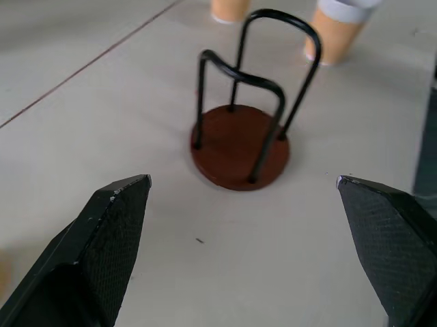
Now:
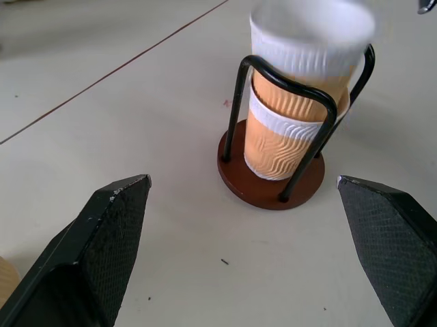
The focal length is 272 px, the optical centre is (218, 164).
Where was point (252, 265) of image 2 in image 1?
[226, 242]
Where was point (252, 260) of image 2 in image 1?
[227, 238]
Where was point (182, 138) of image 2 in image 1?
[154, 129]
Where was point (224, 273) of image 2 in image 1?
[202, 252]
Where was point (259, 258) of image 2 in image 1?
[233, 235]
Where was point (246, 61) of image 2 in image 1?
[204, 55]
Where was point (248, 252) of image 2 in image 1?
[223, 231]
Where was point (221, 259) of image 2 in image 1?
[197, 238]
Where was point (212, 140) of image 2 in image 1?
[184, 129]
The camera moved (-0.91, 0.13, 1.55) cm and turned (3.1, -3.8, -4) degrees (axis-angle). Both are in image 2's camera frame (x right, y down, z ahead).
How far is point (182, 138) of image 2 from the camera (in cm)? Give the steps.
Same point in image 1: (154, 129)
Lens distortion: small
Corrected for the turn = (154, 129) rotated by (-3.1, 3.8, 4) degrees = (175, 141)
Disparity in x = 175 − 182 = -7 px, too small to triangulate
Estimated depth ≈ 27.2 cm
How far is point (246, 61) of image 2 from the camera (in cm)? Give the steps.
Same point in image 1: (204, 55)
Lens distortion: small
Corrected for the turn = (204, 55) rotated by (-3.1, 3.8, 4) degrees = (229, 72)
Disparity in x = 229 − 246 = -17 px
Pixels from centre = 229 − 218 = 11 px
Depth = (focal length × move right − pixels from centre × move ahead) / disparity = (272 × (-0.91) − 11 × 1.55) / (-17) = (-247.52 − 17.05) / (-17) = -264.57 / (-17) = 15.6 cm
